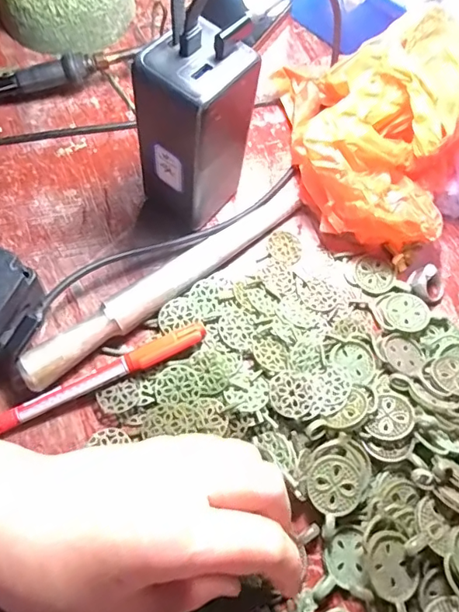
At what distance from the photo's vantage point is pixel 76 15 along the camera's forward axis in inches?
15.14

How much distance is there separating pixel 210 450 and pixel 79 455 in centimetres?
6.1

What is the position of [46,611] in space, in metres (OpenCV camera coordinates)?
(-0.070, 0.115, 0.213)

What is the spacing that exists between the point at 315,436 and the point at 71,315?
16.7cm

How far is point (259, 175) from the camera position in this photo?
0.384 metres

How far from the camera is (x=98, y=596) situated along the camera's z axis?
21.0cm

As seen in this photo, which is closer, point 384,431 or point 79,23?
point 384,431

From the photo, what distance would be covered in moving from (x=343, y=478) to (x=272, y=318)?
100mm

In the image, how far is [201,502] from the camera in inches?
8.74

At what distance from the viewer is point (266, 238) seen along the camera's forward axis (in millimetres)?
359

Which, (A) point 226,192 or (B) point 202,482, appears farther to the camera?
(A) point 226,192

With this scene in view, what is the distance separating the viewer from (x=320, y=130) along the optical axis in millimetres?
305

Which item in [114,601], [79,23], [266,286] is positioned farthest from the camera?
[79,23]

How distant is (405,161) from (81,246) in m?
0.230

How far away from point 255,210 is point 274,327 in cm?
8.5

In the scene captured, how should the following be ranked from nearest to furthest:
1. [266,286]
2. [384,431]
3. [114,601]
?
[114,601], [384,431], [266,286]

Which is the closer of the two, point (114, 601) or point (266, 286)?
point (114, 601)

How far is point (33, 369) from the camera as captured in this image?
29.5 cm

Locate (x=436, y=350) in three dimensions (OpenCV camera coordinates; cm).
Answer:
(13.3, 2.7, 33.2)

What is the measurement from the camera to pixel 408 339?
1.107 ft

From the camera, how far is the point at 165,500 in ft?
0.728

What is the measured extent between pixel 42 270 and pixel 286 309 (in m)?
0.164

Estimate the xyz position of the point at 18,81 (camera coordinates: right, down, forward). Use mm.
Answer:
(-160, -170, 369)
